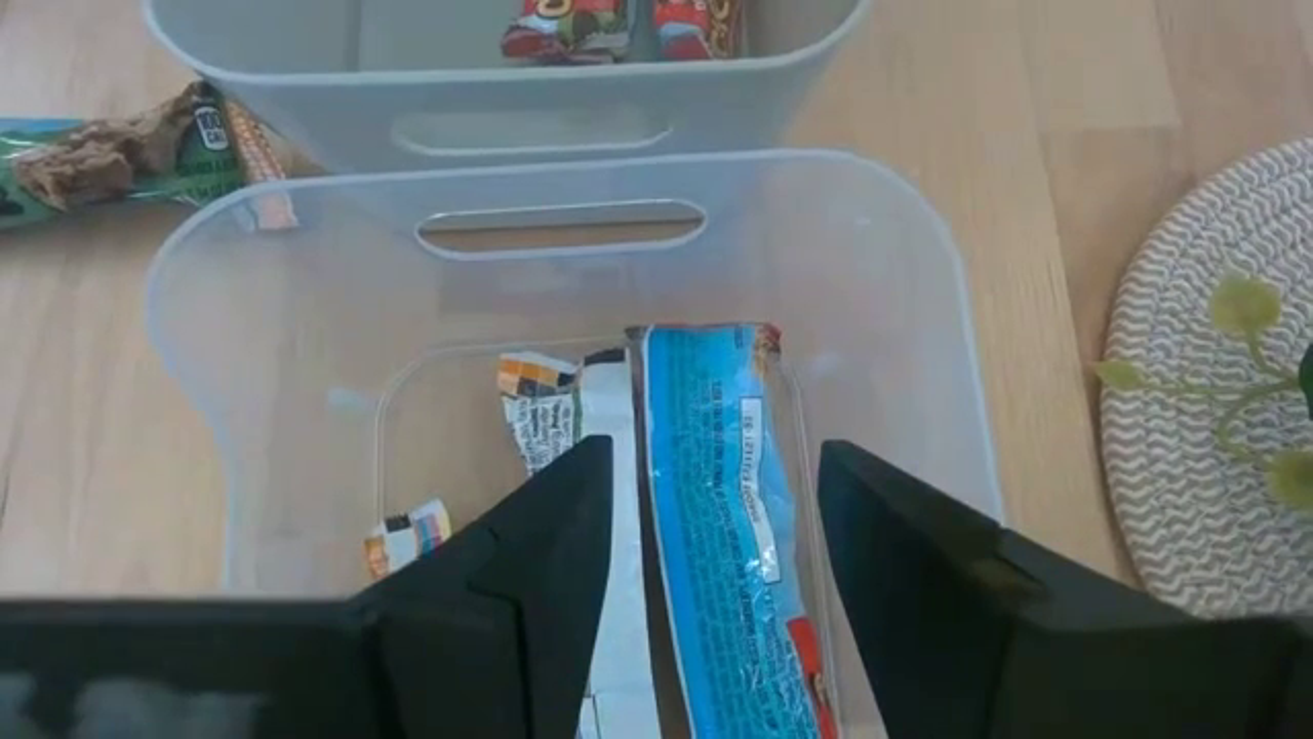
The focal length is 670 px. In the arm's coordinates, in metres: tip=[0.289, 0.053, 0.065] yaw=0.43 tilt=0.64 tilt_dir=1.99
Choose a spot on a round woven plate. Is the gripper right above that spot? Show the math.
Round woven plate: pixel (1219, 542)
Spot straight below the gripper: (701, 507)
Error right in the image ≈ 0.136 m
Error up in the image ≈ -0.007 m
Image right, in the arm's axes = (cos(yaw), sin(yaw)) = (cos(0.43), sin(0.43)) = (0.909, 0.417)
Image up, in the arm's axes = (-sin(yaw), cos(yaw)) = (-0.417, 0.909)
Move = error right * image right + error up * image up = 0.136 * (0.909, 0.417) + (-0.007) * (-0.417, 0.909) = (0.127, 0.050) m
Goal = tip + move = (0.289, 0.053) + (0.127, 0.050) = (0.416, 0.103) m
Length of the move = sqrt(0.127^2 + 0.050^2) = 0.136 m
Lined up (within 0.02 m)? 0.136 >= 0.02, so no
